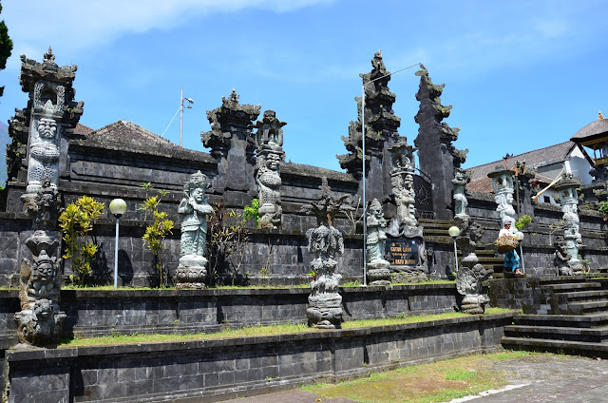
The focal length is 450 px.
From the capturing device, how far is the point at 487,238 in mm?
23031

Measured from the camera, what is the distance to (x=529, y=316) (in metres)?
13.9

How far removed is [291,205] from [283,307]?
19.1ft

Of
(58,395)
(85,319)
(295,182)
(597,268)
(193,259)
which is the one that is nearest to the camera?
(58,395)

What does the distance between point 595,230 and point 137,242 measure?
32.3m

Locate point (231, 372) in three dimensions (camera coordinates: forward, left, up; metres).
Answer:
(8.69, 1.39, -3.27)

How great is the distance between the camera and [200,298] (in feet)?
32.1

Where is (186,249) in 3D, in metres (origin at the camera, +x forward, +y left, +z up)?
(10.69, 2.76, -1.13)

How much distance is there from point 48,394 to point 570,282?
1581cm

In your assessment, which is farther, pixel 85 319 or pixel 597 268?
pixel 597 268

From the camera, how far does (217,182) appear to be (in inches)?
695

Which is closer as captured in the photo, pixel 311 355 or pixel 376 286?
pixel 311 355

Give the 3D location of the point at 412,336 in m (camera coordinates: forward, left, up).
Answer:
(11.54, -2.77, -3.44)

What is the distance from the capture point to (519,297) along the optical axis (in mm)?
14773

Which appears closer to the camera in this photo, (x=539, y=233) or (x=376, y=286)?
(x=376, y=286)

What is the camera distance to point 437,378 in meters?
9.98

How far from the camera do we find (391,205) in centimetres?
2006

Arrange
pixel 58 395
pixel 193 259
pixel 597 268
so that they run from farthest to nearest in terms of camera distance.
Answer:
pixel 597 268 > pixel 193 259 > pixel 58 395

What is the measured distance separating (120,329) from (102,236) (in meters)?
2.82

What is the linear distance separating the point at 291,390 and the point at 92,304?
13.9 feet

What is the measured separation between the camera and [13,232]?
9.63m

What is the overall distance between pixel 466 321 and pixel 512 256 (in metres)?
4.14

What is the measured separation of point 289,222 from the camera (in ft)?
51.5
